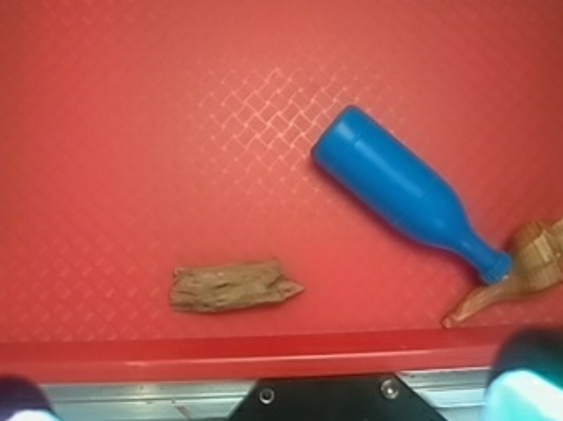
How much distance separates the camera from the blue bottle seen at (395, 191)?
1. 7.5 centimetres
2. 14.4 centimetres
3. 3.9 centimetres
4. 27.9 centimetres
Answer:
4
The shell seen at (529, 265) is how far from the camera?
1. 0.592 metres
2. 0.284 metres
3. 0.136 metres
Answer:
2
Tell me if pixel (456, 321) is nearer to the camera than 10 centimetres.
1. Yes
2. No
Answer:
2
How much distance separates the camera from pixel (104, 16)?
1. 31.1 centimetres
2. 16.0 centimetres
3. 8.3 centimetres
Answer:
1
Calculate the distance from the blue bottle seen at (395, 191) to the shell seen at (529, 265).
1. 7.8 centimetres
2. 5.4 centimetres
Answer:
1
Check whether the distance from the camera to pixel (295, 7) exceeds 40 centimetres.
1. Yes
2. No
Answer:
2
